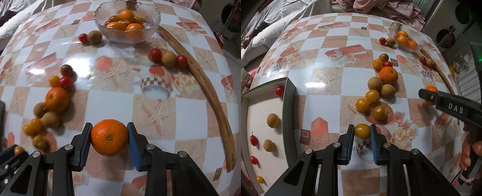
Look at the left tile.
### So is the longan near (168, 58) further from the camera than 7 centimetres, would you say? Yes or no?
Yes

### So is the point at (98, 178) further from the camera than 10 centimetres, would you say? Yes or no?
Yes

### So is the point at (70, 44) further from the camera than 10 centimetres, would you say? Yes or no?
Yes

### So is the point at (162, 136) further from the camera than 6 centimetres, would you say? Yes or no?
Yes

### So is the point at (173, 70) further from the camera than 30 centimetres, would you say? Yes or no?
No

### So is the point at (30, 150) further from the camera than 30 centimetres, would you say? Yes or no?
No

